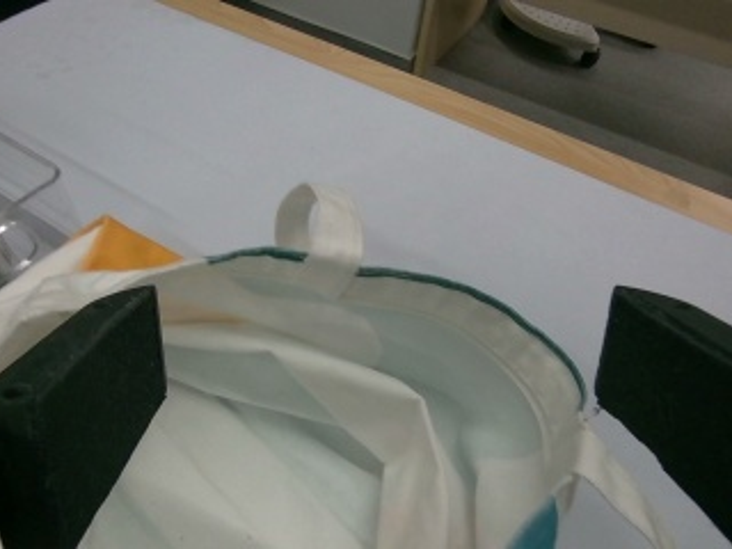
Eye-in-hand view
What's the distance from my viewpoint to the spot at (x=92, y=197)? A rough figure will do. About 375 mm from the camera.
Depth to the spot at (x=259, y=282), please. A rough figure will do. Roughly 227 mm from the viewpoint.
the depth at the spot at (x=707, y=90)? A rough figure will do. Maybe 1747 mm.
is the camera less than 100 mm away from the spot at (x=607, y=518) no
